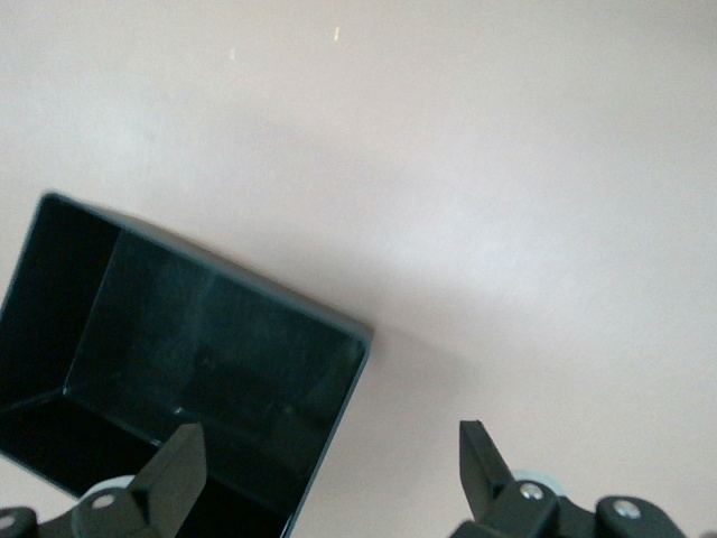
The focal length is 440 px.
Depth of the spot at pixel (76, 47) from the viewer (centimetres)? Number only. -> 48.4
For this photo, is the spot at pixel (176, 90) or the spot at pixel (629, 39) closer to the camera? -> spot at pixel (629, 39)
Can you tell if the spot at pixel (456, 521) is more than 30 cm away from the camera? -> Yes
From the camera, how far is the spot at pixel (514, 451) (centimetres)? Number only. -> 40.8
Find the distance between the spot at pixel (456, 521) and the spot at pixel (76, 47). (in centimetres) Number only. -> 64.9
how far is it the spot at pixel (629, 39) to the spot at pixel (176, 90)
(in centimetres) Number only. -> 44.6
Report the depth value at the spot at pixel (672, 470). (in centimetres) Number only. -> 38.3
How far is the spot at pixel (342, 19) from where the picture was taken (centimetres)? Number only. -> 43.0
